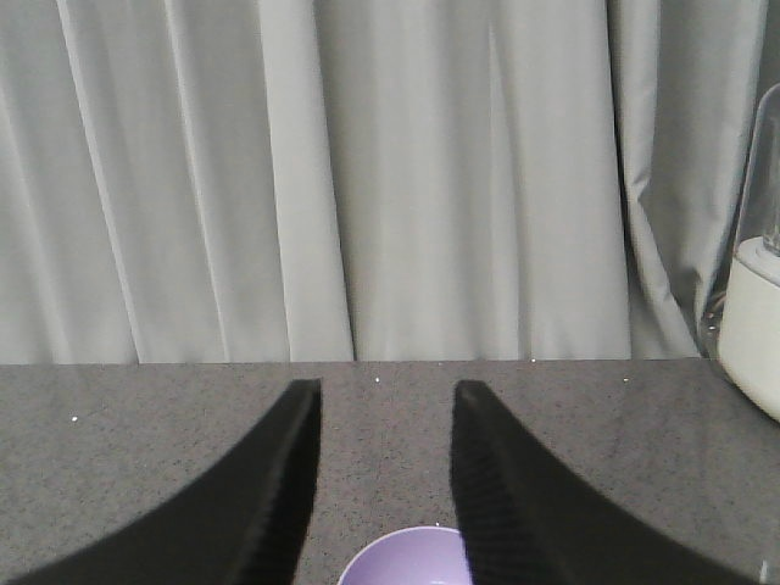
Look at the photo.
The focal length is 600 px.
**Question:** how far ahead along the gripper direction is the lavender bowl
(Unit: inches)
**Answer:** 10.6 inches.

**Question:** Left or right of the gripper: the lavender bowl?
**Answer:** Right.

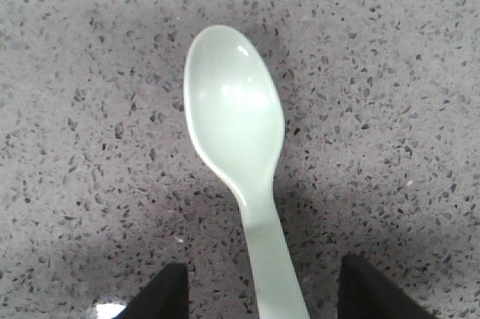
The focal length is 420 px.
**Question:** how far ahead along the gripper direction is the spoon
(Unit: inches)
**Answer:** 1.5 inches.

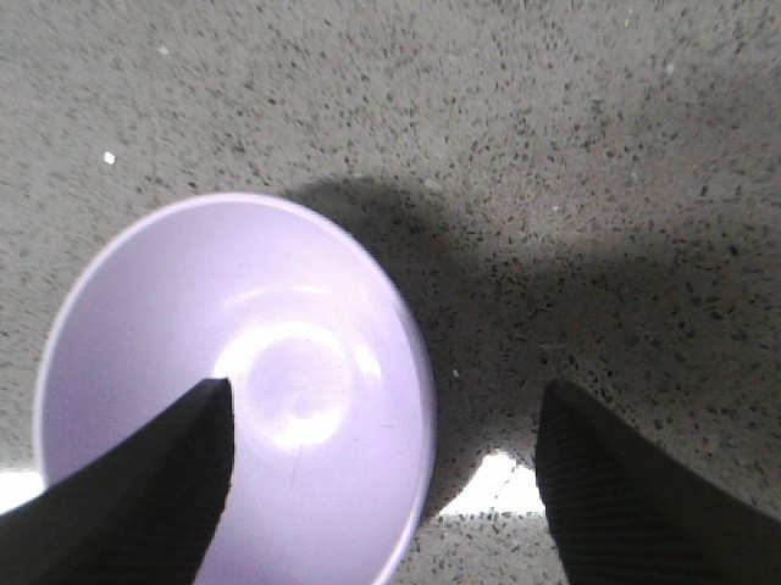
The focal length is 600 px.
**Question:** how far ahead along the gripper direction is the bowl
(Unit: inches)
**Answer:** 3.9 inches.

